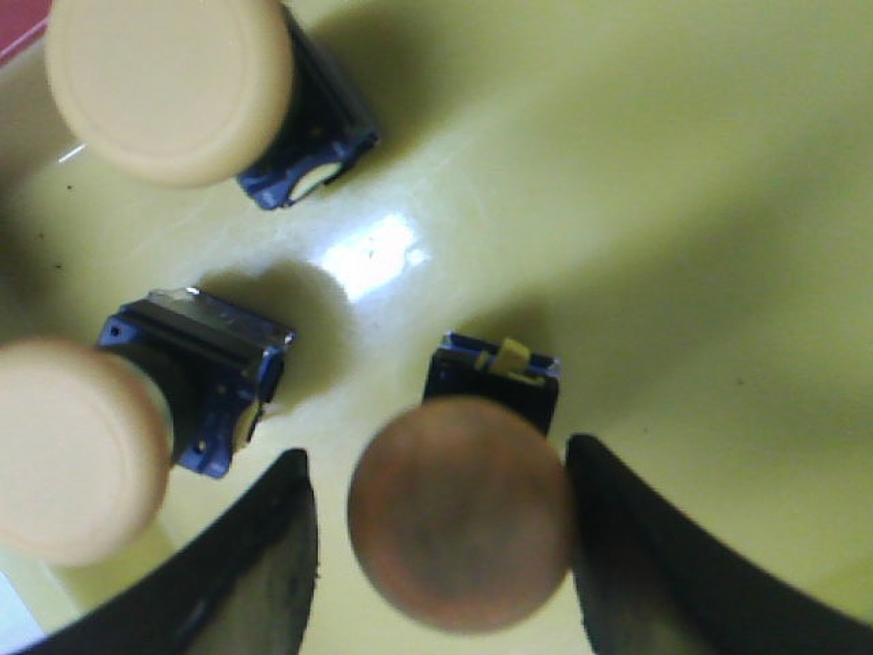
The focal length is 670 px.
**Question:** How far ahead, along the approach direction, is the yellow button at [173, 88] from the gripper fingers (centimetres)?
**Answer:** ~1.5 centimetres

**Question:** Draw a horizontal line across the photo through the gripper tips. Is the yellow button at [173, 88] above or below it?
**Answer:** Above

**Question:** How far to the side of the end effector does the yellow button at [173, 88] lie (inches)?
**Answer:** Left: 1.7 inches

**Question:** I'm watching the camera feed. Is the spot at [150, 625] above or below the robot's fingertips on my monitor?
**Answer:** Below

